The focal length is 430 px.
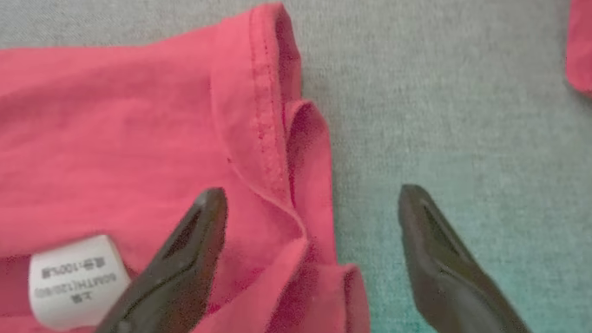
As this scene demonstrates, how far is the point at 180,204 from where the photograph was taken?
0.405 feet

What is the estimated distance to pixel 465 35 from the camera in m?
0.162

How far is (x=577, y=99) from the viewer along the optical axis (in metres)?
0.145

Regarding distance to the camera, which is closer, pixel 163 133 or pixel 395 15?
pixel 163 133

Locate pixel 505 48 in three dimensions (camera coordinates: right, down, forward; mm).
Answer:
(78, -44, 157)

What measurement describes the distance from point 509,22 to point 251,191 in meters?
0.121

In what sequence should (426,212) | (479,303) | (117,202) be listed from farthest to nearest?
(117,202)
(426,212)
(479,303)

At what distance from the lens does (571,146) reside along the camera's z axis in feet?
0.451

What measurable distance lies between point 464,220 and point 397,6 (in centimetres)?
9.2

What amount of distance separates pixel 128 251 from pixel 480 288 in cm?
8.7

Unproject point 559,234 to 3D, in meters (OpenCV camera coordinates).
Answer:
(0.079, 0.021, 0.126)

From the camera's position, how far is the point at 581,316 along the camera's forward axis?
11.7 centimetres

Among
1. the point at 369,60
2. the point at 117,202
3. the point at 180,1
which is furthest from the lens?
the point at 180,1

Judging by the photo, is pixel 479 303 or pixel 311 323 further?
pixel 311 323

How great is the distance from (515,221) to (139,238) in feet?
0.361

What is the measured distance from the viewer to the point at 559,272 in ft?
0.400

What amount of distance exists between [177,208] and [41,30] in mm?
123

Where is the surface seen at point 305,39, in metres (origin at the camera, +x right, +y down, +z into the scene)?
(0.004, -0.050, 0.168)

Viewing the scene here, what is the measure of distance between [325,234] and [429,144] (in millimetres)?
50

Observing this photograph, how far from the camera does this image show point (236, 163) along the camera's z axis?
0.388ft

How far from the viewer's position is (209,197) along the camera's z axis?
0.099m

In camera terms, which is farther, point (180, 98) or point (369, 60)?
point (369, 60)

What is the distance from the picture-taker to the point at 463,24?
165 millimetres
